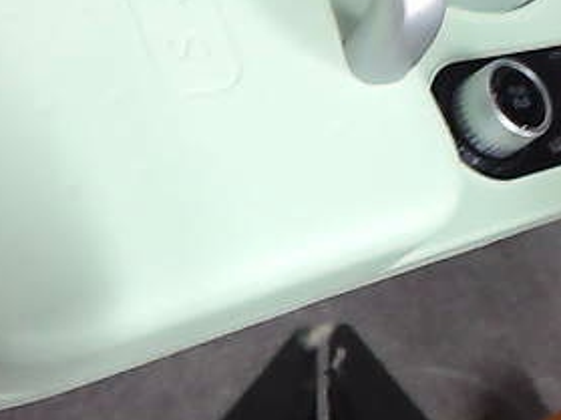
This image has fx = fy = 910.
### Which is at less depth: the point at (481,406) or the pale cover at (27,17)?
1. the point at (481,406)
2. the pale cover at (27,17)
2.

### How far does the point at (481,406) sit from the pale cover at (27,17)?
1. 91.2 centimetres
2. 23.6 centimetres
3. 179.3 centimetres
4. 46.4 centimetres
2.

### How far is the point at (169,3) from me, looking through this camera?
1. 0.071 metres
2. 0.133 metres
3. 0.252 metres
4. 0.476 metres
3.

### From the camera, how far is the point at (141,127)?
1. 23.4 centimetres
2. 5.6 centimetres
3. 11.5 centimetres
1.

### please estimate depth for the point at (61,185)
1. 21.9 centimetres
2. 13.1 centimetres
1.

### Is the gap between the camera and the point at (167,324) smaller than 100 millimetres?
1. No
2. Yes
1.

